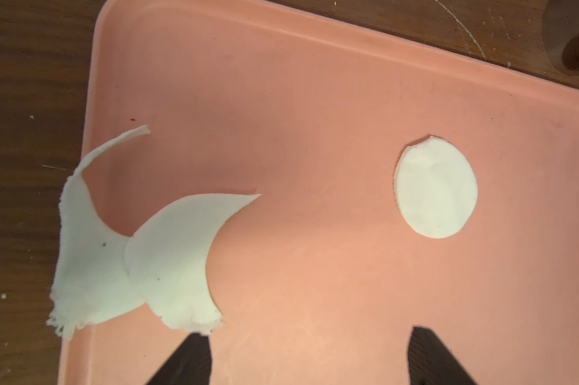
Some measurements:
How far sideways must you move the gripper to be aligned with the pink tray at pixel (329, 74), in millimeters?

23 mm right, approximately.

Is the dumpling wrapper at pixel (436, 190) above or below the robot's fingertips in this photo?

The dumpling wrapper at pixel (436, 190) appears above the robot's fingertips in the photo.

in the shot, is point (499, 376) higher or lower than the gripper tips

Point (499, 376) is lower in the shot.

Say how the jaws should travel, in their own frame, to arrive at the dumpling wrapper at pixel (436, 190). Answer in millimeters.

Move 101 mm right, 23 mm down and 120 mm forward.

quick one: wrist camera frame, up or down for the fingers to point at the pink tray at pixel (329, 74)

Up, in its own frame.

